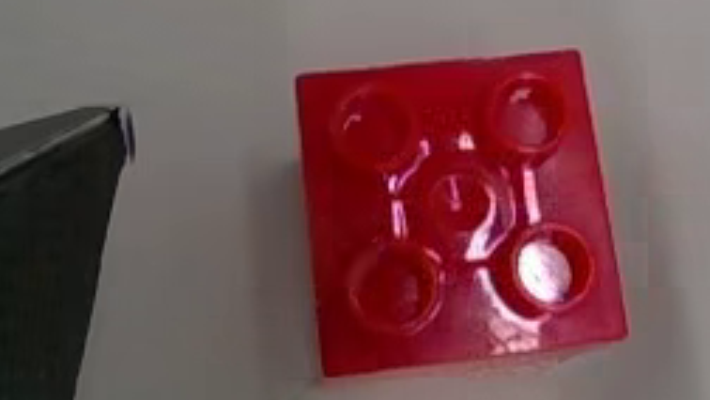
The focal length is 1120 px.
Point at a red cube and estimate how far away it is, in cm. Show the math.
Pixel: (457, 218)
Endpoints: (445, 63), (475, 363)
Apparent size = sqrt((475 - 445)^2 + (363 - 63)^2) = 301 px
Physical size ≈ 2.9 cm
Depth = focal length * physical size / apparent size = 1120 * 2.9 / 301 = 10.8 cm
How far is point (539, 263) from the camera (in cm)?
10.8
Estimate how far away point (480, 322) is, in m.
0.105
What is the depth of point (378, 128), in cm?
11.0
